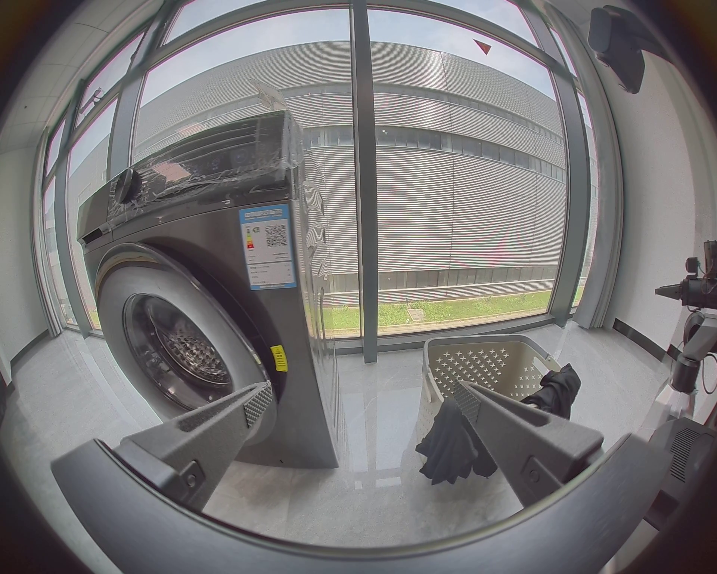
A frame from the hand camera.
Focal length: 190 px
How far does the basket at [485, 359] lie from the point of view of this shot? Use inches.
=> 21.3
How much further away from here is the spot at pixel [454, 333] than the spot at pixel [323, 392]? Use inches.
=> 28.0
Can you tell how far the spot at pixel [292, 293] is from the camera? Use inches.
=> 10.1
is the spot at pixel [398, 348] closer than 20 inches to the camera
Reply YES or NO.
=> NO
What's the spatial distance between the spot at pixel [292, 293] and the basket at [485, 359]? Use inches.
=> 24.5
Which is nearer to us in this shot, the spot at pixel [427, 314] or the spot at pixel [219, 245]?
=> spot at pixel [219, 245]
If I'm looking through this camera, how far away is the spot at pixel [526, 282]? Use inches.
=> 41.5
need distance the spot at pixel [526, 282] to the spot at pixel [454, 333]
Use inches.
=> 25.2
